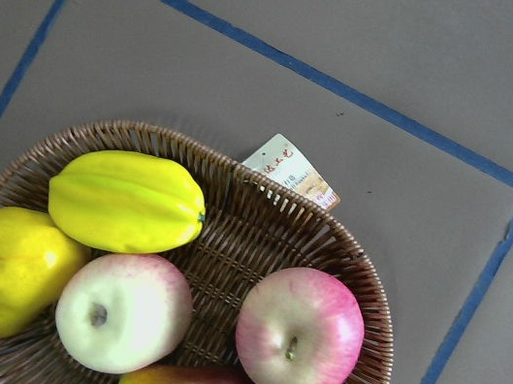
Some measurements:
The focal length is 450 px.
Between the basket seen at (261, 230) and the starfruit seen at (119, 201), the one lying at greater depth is the basket.
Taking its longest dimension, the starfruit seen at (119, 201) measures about 4 inches.
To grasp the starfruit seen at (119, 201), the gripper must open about 3 inches.
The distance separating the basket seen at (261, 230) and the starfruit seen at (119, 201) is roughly 4 inches.
